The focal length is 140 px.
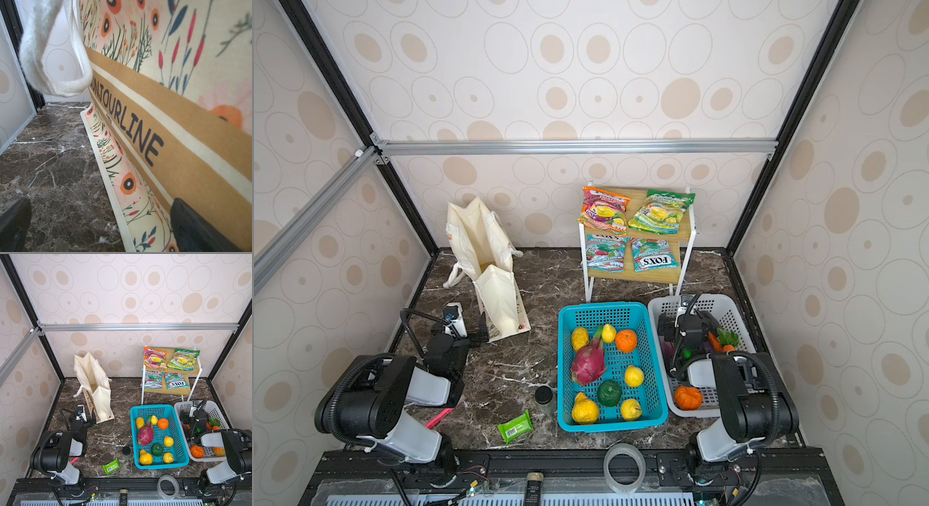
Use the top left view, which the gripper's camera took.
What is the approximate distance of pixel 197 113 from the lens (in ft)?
0.275

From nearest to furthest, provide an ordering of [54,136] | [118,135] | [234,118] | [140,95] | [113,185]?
[234,118] < [140,95] < [118,135] < [113,185] < [54,136]

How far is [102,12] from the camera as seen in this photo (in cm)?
17.2

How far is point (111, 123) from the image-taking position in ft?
0.630

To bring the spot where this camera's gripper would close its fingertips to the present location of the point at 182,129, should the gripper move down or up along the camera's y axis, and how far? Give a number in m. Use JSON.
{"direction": "up", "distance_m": 0.049}

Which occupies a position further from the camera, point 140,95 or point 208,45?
point 140,95

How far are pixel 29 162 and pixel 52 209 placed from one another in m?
0.112

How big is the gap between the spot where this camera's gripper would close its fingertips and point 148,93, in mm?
86

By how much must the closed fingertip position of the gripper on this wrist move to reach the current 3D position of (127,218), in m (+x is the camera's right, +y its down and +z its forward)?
(0.018, 0.063, 0.097)

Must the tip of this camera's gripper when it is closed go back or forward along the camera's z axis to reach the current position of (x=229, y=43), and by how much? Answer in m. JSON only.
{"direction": "back", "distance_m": 0.023}

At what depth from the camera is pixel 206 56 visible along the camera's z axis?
7.7cm

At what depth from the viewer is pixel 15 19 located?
13.02 inches

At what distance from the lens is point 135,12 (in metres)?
0.122

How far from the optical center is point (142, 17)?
115 mm

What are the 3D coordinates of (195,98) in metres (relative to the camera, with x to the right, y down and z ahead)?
(0.036, -0.013, 0.084)

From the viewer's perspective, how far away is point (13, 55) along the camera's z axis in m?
0.364

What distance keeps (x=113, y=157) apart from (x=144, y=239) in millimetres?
122

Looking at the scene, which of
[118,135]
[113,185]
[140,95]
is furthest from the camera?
[113,185]

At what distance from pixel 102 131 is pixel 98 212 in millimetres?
159

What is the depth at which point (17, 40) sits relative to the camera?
0.350 metres

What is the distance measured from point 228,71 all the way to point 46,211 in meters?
0.238

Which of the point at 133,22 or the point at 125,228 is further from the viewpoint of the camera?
the point at 125,228

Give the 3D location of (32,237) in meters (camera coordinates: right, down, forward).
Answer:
(-0.117, 0.132, 0.159)

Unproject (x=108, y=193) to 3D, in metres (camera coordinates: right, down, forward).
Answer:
(-0.027, 0.097, 0.214)

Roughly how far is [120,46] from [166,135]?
100mm

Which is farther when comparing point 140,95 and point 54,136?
point 54,136

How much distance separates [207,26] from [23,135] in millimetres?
375
